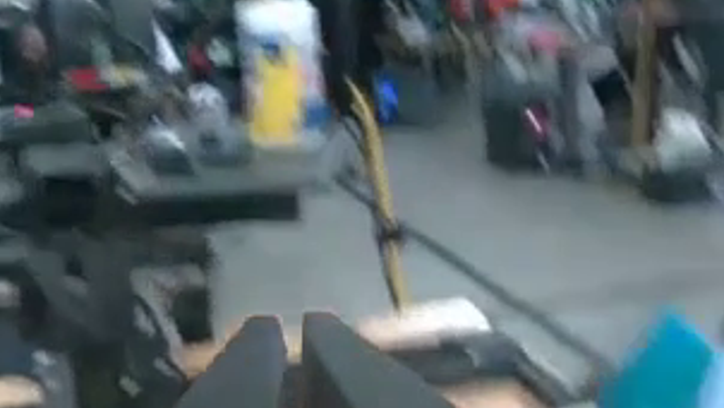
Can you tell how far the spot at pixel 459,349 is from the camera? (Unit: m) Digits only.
0.75
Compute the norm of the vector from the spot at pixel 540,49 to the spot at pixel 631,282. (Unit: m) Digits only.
2.32
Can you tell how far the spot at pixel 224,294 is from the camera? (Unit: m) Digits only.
3.38
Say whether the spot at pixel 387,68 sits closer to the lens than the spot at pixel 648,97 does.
no
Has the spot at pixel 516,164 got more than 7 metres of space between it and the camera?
no
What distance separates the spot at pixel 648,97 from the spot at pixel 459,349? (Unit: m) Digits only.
4.18
